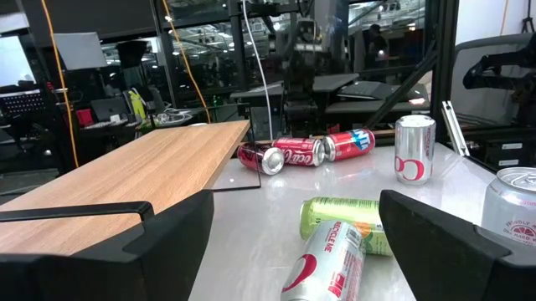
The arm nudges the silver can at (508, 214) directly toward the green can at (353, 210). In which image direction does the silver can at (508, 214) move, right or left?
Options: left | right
left

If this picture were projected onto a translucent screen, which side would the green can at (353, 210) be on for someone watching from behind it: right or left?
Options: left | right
left

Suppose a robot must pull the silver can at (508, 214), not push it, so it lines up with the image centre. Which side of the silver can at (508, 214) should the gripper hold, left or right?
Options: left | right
left

